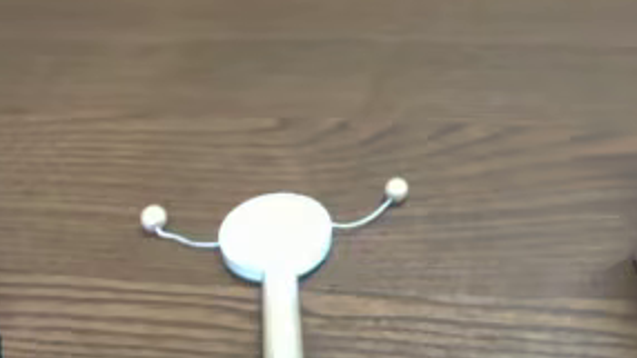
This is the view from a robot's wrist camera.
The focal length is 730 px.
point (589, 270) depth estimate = 31.5 centimetres
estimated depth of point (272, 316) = 29.0 centimetres
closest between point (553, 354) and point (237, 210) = point (553, 354)
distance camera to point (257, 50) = 46.5 centimetres
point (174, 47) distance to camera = 47.2 centimetres
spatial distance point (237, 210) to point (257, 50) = 15.7 centimetres
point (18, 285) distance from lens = 32.7 centimetres
